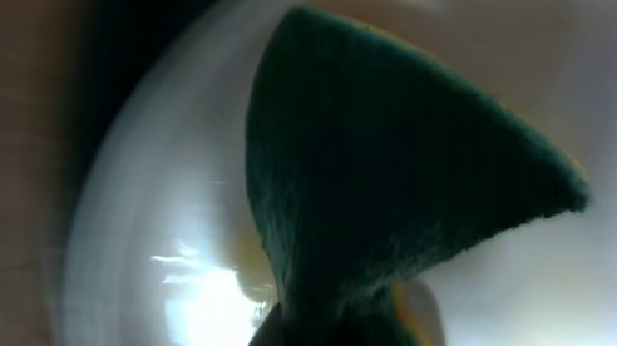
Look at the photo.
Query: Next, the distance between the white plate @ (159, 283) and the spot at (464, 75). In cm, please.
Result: 10.4 centimetres
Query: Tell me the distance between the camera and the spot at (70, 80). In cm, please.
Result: 10.3 centimetres
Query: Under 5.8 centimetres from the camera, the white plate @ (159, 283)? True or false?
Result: false
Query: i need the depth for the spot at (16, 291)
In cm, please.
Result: 11.5 centimetres
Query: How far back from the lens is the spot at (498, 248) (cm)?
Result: 12.3 centimetres
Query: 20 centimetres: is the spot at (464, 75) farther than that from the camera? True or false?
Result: false
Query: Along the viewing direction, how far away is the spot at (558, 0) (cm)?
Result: 10.4 centimetres
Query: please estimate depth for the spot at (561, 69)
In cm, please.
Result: 10.8 centimetres
